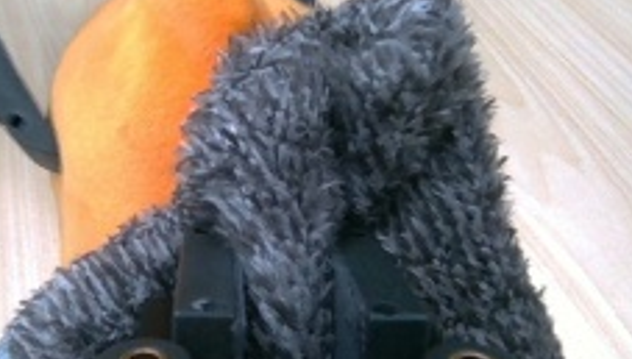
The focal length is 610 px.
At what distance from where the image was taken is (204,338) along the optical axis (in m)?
0.069

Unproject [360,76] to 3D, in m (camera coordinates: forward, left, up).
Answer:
(0.077, -0.005, 0.012)

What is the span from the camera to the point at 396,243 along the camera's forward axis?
0.093 metres

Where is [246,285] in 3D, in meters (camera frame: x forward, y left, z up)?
(0.082, 0.010, -0.015)

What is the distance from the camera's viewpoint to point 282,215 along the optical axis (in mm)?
80

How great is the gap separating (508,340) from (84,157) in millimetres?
77

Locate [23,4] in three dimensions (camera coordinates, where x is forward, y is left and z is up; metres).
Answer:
(0.358, 0.181, 0.110)

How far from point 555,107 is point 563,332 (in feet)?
0.375

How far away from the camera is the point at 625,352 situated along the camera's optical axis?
214 millimetres

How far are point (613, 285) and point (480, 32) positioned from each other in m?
0.152

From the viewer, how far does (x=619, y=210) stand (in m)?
0.254

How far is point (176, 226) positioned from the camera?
8.9cm

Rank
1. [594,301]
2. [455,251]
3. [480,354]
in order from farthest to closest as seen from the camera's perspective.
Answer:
[594,301] → [455,251] → [480,354]

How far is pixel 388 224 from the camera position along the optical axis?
0.093 m

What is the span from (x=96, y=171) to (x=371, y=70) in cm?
5.5

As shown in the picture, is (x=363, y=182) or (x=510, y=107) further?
(x=510, y=107)

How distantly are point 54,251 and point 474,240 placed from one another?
0.196 metres

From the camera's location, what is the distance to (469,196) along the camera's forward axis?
9.1 cm

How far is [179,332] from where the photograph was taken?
2.73 inches

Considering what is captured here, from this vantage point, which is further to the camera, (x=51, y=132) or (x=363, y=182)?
(x=51, y=132)

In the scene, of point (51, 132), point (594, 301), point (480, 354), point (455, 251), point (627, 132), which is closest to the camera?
point (480, 354)

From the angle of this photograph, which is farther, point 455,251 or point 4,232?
point 4,232
